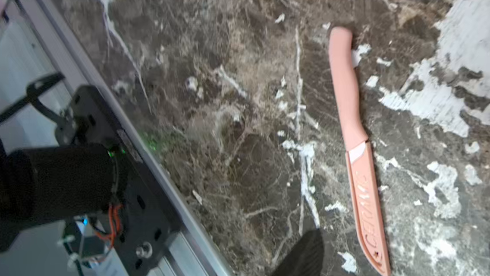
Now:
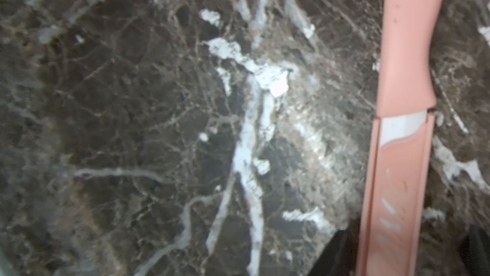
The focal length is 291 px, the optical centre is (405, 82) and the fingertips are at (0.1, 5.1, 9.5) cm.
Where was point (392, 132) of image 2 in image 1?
[354, 156]
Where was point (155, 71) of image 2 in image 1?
[266, 162]
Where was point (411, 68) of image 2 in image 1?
[353, 127]
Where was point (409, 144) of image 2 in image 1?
[362, 159]
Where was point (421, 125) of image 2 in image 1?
[364, 148]
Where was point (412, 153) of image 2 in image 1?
[364, 162]
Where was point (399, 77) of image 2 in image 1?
[349, 132]
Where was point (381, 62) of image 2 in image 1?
[342, 128]
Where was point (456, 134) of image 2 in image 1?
[382, 148]
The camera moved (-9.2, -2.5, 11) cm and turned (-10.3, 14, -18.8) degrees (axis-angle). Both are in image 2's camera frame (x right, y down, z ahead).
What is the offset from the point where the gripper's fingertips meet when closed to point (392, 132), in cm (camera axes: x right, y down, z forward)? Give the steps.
Same point in image 1: (354, 156)
Lens distortion: small
Without the rotation = (354, 156) rotated by (10.3, -14, 18.8) degrees = (265, 73)
Disparity in x = 265 - 392 = -127 px
Pixels from centre = 265 - 405 = -140 px
Depth = (focal length * move right - pixels from centre * move ahead) / disparity = (291 * (-9.2) - (-140) * 11) / (-127) = (-2677.2 - (-1540)) / (-127) = -1137.2 / (-127) = 9.0 cm
Right of the camera = (x - centre x) * depth / focal length = (392 - 405) * 9.0 / 291 = -0.4 cm
Down from the camera = (y - centre y) * depth / focal length = (132 - 82) * 9.0 / 291 = 1.5 cm
From the fingertips = (right, down, depth) - fingertips = (-0.4, 1.5, 9.0) - (0.1, 5.1, 9.5) = (-0.5, -3.6, -0.5) cm
Between the fingers? no
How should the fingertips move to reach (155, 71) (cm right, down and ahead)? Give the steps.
Same point in image 1: (266, 162)
Lens distortion: small, but non-square pixels can throw off triangulation
Depth ≈ 10.2 cm
Right of the camera = (x - centre x) * depth / focal length = (155 - 405) * 10.2 / 291 = -8.8 cm
Down from the camera = (y - centre y) * depth / focal length = (71 - 82) * 10.2 / 291 = -0.4 cm
From the fingertips = (right, down, depth) - fingertips = (-8.8, -0.4, 10.2) - (0.1, 5.1, 9.5) = (-8.9, -5.5, 0.7) cm
Between the fingers? no
